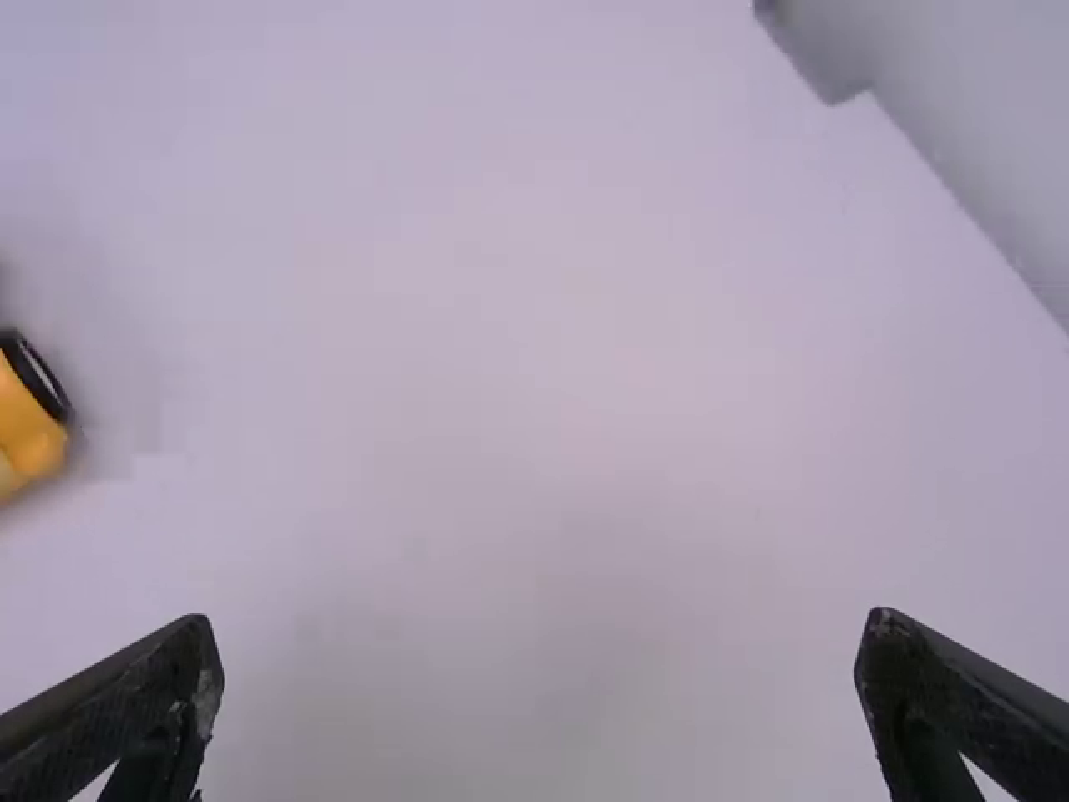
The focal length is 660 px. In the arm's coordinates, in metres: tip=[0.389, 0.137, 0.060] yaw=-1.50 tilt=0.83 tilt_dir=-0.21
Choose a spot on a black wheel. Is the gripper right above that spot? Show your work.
Black wheel: pixel (34, 371)
Where the gripper would land: (441, 644)
Offset right in the image ≈ -0.105 m
Offset up in the image ≈ 0.063 m
Image right, in the arm's axes = (cos(yaw), sin(yaw)) = (cos(-1.50), sin(-1.50)) = (0.071, -0.997)
Image up, in the arm's axes = (-sin(yaw), cos(yaw)) = (0.997, 0.071)
Move = offset right × image right + offset up × image up = -0.105 × (0.071, -0.997) + 0.063 × (0.997, 0.071) = (0.055, 0.109) m
Target = tip + move = (0.389, 0.137) + (0.055, 0.109) = (0.444, 0.246) m
Distance to move = √(0.055² + 0.109²) = 0.122 m
Lined up (within 0.02 m)? 0.122 ≥ 0.02, so no
